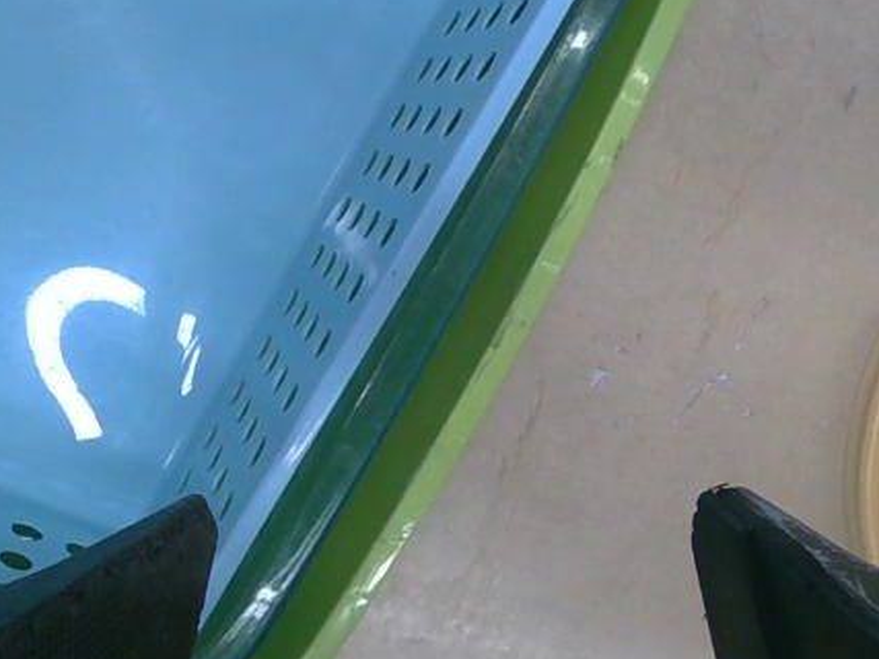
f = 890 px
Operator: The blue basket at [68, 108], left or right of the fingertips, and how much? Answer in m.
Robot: Left 0.128 meters.
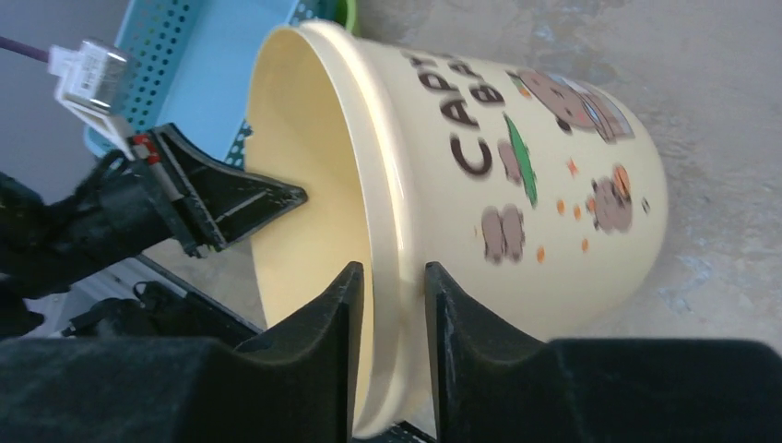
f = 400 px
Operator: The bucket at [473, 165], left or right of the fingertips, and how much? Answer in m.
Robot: Right 0.034 meters.
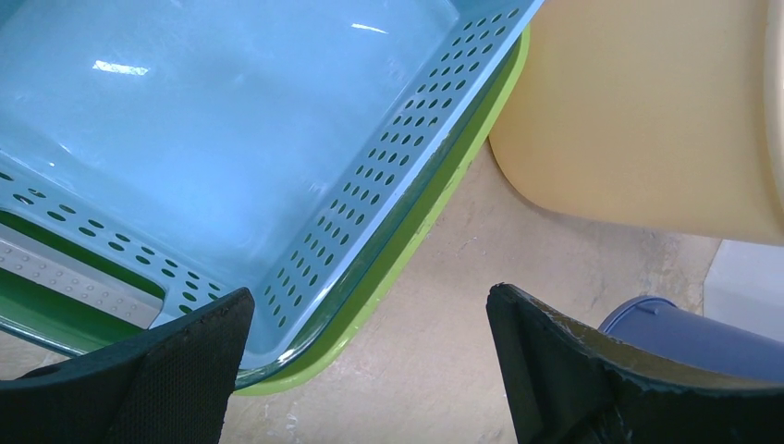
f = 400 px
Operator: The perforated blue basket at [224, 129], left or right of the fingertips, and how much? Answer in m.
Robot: Left 0.106 meters.
